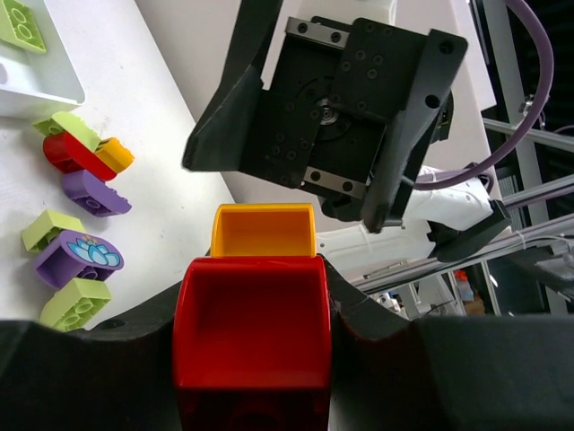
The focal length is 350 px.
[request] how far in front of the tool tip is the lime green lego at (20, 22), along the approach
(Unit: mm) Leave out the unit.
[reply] 277
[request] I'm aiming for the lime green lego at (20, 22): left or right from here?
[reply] left
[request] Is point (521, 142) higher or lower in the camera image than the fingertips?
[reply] higher
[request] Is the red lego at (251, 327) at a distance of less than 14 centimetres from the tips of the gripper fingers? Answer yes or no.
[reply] yes
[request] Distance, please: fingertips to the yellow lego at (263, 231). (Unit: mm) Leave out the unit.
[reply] 32
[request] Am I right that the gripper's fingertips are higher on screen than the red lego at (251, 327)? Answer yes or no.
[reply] yes
